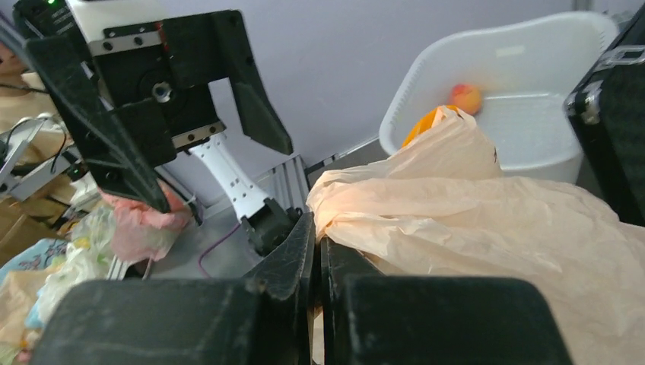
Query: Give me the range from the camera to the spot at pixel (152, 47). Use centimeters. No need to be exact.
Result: 24
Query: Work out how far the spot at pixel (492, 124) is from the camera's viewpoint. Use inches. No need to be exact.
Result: 25
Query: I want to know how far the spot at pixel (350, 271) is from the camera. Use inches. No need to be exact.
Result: 3
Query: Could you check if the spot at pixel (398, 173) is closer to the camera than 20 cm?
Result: Yes.
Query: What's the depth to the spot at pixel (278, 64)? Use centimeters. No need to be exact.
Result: 69
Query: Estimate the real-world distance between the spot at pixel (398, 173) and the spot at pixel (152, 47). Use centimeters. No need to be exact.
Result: 22
